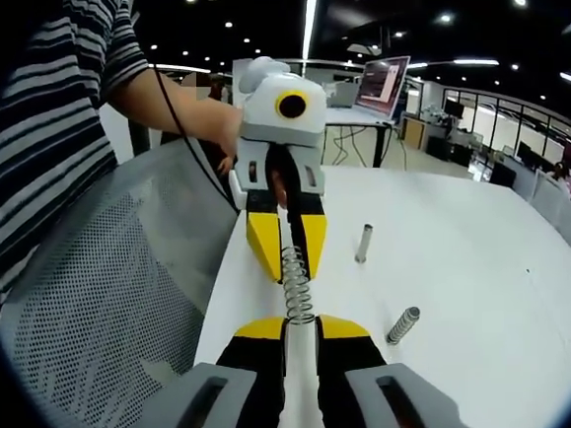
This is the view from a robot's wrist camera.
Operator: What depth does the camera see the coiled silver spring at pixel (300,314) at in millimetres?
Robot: 126
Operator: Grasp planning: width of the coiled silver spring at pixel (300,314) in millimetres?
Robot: 17
